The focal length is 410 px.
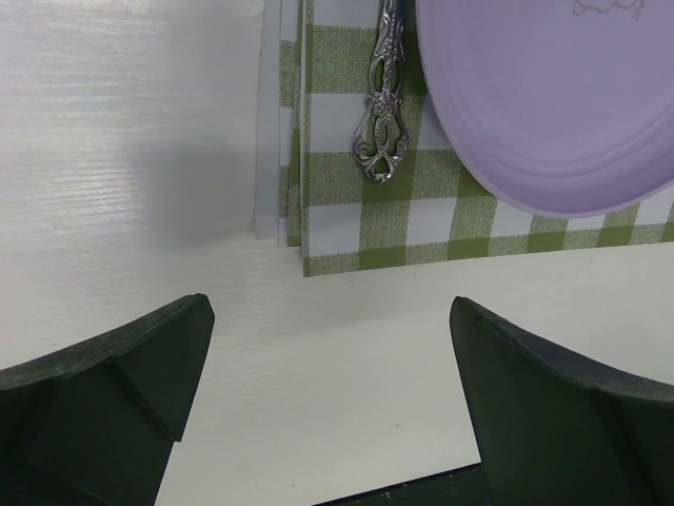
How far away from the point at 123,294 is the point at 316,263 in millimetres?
88

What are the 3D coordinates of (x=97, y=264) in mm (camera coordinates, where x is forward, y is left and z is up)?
(174, 104, -3)

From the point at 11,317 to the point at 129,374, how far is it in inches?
4.81

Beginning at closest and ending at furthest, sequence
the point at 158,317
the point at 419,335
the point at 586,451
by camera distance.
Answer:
the point at 586,451
the point at 158,317
the point at 419,335

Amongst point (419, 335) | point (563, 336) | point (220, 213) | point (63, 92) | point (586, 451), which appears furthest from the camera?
point (563, 336)

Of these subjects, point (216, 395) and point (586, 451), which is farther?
point (216, 395)

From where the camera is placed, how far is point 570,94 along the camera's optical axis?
188 millimetres

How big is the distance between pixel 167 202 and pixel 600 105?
0.204m

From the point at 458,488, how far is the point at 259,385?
8.71 inches

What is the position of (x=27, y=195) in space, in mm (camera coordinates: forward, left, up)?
(154, 119, 23)

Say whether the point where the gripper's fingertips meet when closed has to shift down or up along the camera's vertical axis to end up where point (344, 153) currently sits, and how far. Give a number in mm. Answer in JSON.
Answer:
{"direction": "up", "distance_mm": 61}

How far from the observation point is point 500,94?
0.588ft

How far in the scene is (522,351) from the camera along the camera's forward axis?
0.299 ft

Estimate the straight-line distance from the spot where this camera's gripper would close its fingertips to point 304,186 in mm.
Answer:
58

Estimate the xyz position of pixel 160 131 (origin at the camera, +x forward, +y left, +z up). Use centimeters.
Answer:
(15.6, 6.9, 4.8)

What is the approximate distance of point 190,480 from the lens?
253 mm

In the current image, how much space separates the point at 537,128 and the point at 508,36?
4.4 cm

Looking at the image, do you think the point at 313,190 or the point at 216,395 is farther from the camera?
the point at 216,395

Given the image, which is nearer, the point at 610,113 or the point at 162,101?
the point at 162,101

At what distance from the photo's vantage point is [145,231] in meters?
0.173

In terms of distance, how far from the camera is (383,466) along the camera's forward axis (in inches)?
11.93

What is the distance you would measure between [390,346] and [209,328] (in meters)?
0.125

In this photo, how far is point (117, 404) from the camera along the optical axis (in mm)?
90

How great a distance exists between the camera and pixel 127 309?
0.187m

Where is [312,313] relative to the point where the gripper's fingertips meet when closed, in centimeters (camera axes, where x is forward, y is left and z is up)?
(6.7, 1.1, -1.3)

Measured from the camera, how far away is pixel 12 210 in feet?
0.508

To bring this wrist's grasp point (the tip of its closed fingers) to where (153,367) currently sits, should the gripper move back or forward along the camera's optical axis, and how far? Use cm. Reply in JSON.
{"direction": "back", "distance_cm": 4.3}
